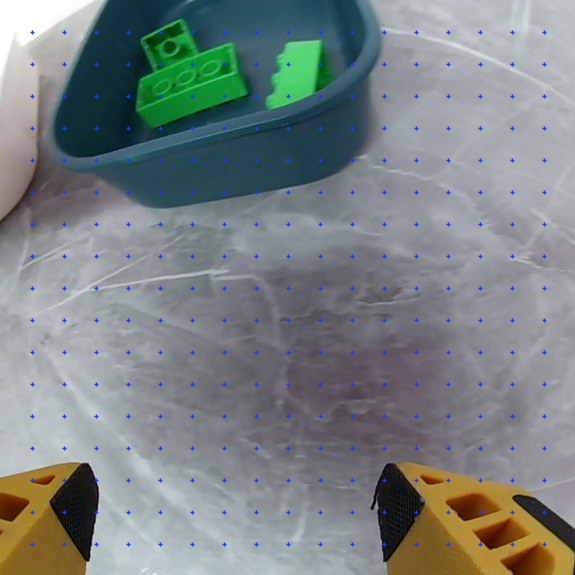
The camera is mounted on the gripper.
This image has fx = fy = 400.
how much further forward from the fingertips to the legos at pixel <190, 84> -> 18.0 centimetres
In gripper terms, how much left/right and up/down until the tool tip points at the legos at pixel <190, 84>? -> left 2.6 centimetres; up 9.5 centimetres
